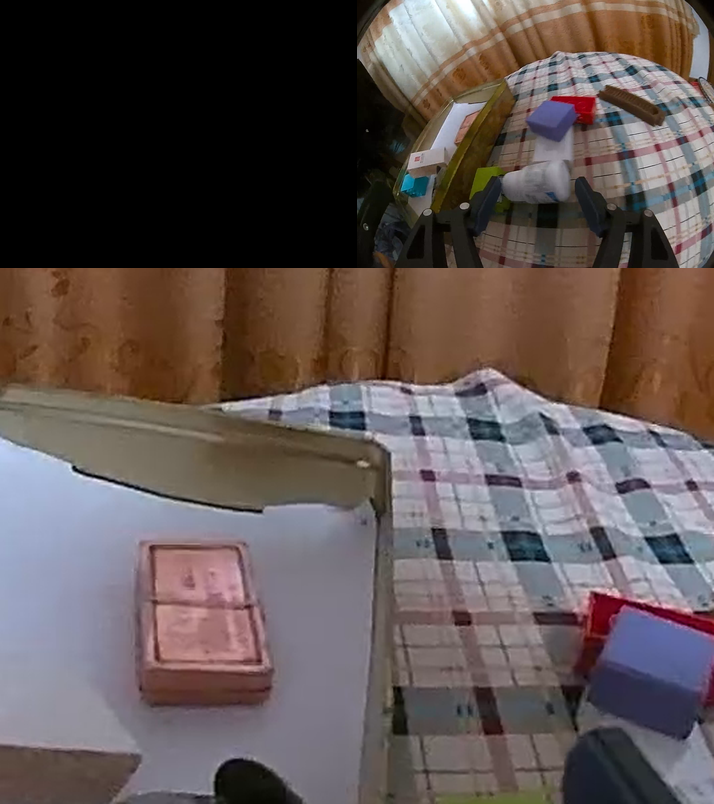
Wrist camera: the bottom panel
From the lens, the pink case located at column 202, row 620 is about twenty-eight centimetres away.
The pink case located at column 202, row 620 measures four centimetres across.
